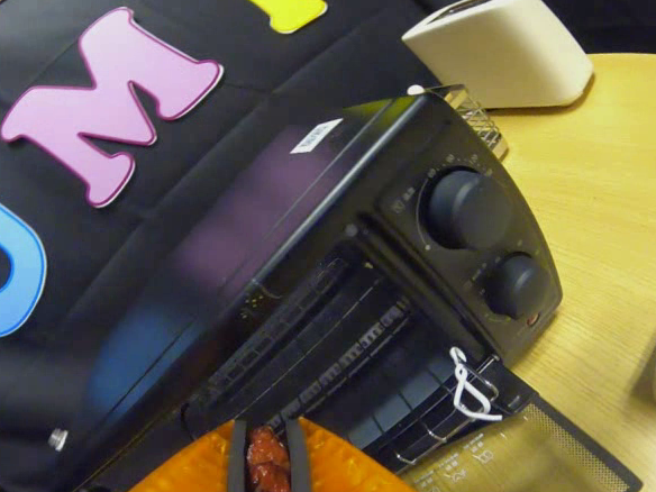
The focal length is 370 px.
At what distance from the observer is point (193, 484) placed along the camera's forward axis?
0.078 m

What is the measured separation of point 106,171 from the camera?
0.553 m

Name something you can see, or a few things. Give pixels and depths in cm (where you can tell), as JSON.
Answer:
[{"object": "black toaster oven", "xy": [320, 226], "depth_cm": 13.6}, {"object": "wooden table", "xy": [646, 181]}, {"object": "cream pop-up toaster", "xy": [500, 46], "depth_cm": 31.8}]

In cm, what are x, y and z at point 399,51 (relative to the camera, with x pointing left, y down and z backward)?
(-17.8, -49.5, -70.2)

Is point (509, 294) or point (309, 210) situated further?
point (509, 294)

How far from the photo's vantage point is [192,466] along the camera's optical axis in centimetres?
8.8

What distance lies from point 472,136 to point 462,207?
0.041 metres

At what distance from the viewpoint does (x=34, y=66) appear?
45.2 cm

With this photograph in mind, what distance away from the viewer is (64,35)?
45.9cm

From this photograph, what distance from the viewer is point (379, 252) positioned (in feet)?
0.500

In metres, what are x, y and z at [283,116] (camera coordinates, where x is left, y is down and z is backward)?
(0.073, -0.278, -0.643)

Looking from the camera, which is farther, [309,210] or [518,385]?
[518,385]

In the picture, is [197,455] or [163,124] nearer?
[197,455]

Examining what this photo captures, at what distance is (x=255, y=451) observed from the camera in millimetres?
102

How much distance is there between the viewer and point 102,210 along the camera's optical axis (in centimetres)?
56.3

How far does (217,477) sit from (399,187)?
13.3 cm

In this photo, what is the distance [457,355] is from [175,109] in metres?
0.618

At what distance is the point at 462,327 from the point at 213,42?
2.239ft
